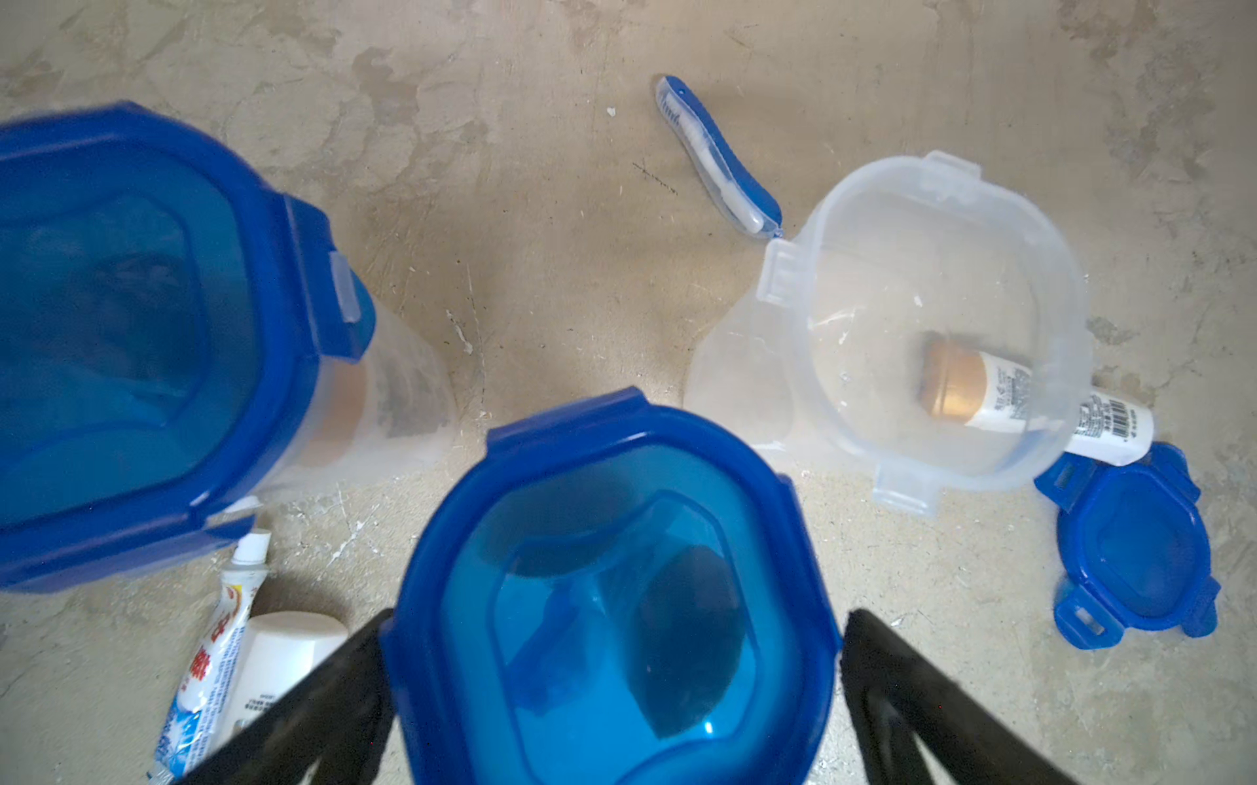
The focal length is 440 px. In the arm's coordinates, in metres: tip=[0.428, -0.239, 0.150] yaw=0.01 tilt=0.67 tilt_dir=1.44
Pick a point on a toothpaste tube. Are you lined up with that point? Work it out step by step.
Toothpaste tube: at (217, 640)
Going straight down, the gripper lands at: (625, 637)
Gap right in the picture ≈ -0.163 m
Gap up in the picture ≈ -0.031 m
Picture right, in the arm's axes = (cos(yaw), sin(yaw)) = (cos(0.01), sin(0.01)) = (1.000, 0.010)
Picture up, in the arm's axes = (-sin(yaw), cos(yaw)) = (-0.010, 1.000)
Move = gap right * picture right + gap up * picture up = -0.163 * (1.000, 0.010) + (-0.031) * (-0.010, 1.000) = (-0.163, -0.033) m
Goal = tip + move = (0.428, -0.239) + (-0.163, -0.033) = (0.265, -0.272) m
Length of the move = sqrt((-0.163)^2 + (-0.033)^2) = 0.166 m
Lined up (within 0.02 m)? 0.166 >= 0.02, so no
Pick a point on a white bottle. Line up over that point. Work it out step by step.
White bottle: at (279, 658)
Going straight down, the gripper lands at: (625, 637)
Gap right in the picture ≈ -0.133 m
Gap up in the picture ≈ -0.038 m
Picture right, in the arm's axes = (cos(yaw), sin(yaw)) = (cos(0.01), sin(0.01)) = (1.000, 0.010)
Picture up, in the arm's axes = (-sin(yaw), cos(yaw)) = (-0.010, 1.000)
Move = gap right * picture right + gap up * picture up = -0.133 * (1.000, 0.010) + (-0.038) * (-0.010, 1.000) = (-0.133, -0.039) m
Goal = tip + move = (0.428, -0.239) + (-0.133, -0.039) = (0.295, -0.278) m
Length of the move = sqrt((-0.133)^2 + (-0.039)^2) = 0.139 m
Already lined up (within 0.02 m)? 0.139 >= 0.02, so no
